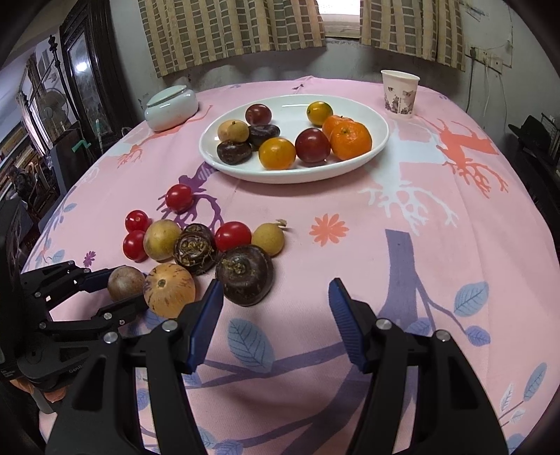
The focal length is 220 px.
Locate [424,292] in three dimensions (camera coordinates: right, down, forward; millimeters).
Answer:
(110, 48, 130)

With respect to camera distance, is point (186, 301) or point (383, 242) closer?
point (186, 301)

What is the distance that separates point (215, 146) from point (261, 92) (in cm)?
28.8

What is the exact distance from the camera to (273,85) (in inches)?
19.05

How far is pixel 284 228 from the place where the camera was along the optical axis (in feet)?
0.620

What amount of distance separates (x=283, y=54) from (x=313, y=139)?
36.20 inches

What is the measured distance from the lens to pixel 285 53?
761mm

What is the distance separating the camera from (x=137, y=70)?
0.900 meters

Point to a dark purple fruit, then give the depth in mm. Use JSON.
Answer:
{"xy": [245, 275], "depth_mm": 141}

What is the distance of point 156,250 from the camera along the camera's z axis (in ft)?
0.559

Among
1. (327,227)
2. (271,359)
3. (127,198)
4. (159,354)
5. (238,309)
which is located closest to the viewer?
(159,354)

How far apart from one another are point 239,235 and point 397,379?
0.143m

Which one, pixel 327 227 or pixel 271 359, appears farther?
pixel 327 227

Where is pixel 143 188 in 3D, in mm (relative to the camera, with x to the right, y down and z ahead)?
(-197, -59, 270)

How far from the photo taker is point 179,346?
0.068m

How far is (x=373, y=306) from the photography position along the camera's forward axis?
5.25 inches

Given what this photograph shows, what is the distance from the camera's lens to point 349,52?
679mm

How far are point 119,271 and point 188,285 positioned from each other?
0.078 m
